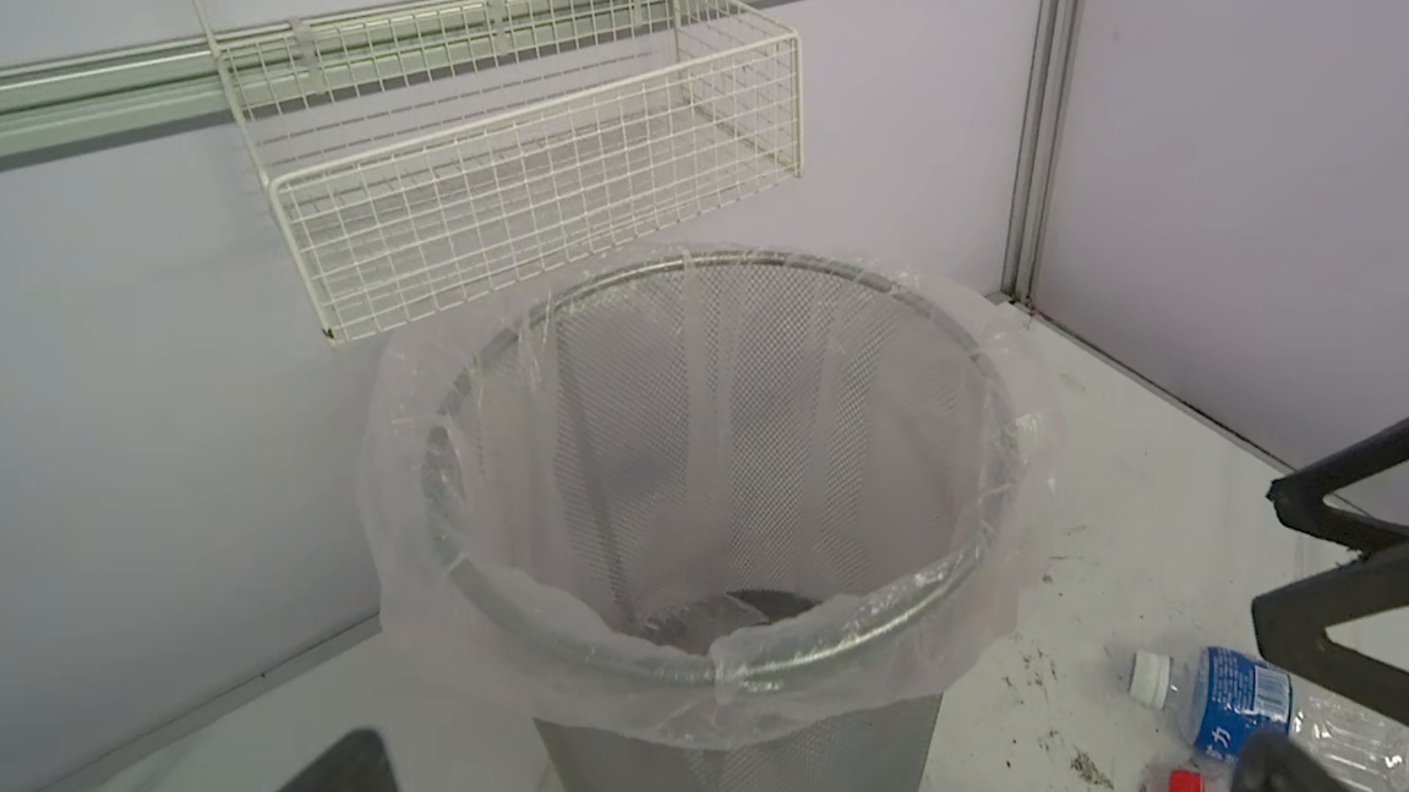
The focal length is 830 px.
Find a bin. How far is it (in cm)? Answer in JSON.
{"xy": [748, 668], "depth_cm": 27.7}
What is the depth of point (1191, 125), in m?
0.781
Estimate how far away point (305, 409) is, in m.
0.545
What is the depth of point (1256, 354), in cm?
80.9
